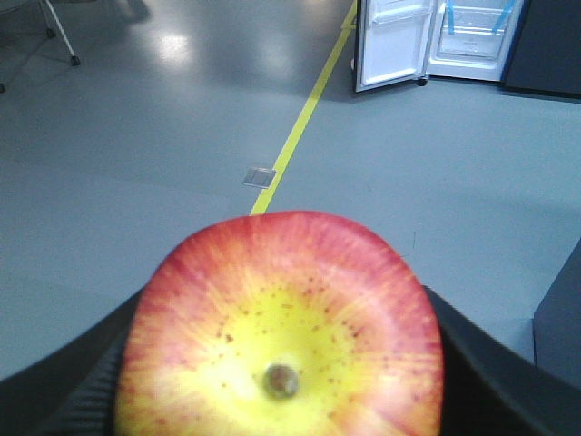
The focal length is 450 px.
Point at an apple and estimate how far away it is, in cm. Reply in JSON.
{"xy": [283, 322], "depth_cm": 8.7}
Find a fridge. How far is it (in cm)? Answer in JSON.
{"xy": [408, 40], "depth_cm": 212.2}
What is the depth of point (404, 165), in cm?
189.4
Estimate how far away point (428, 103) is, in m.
2.21
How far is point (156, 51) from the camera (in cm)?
280.8
